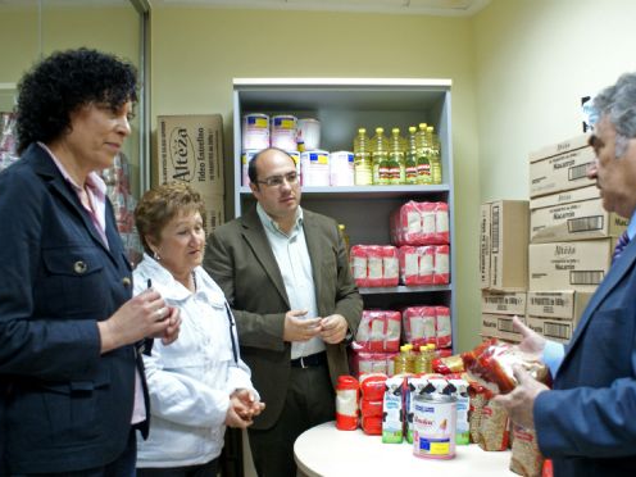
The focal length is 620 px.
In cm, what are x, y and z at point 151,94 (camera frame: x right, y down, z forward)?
(-91, -80, 348)

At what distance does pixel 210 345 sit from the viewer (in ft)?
5.90

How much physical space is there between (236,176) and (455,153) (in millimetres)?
1378

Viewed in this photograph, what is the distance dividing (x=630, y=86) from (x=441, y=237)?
2.01 m

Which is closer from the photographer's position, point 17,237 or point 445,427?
point 17,237

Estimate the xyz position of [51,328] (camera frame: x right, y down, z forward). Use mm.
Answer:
(-487, 166, 1167)

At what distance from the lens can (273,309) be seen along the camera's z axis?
8.20ft

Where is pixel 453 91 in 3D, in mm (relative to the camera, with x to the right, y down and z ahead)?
(794, -861, 3613)

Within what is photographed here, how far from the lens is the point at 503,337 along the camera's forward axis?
7.88 ft

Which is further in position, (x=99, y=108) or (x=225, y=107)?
(x=225, y=107)

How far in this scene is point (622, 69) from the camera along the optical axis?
2.36 metres

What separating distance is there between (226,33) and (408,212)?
146cm

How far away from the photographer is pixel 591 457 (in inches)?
40.9

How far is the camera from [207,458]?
5.74 ft

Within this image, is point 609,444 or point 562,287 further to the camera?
point 562,287

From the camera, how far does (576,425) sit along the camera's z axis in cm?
99

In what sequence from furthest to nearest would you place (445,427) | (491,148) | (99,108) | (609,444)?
(491,148) → (445,427) → (99,108) → (609,444)

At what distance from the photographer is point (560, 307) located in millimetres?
2065

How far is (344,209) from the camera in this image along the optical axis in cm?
347

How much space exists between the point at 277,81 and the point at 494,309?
147 cm

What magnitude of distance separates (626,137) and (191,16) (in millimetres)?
2927

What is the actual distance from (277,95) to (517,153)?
1270 millimetres

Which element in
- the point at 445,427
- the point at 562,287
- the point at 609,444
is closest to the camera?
the point at 609,444
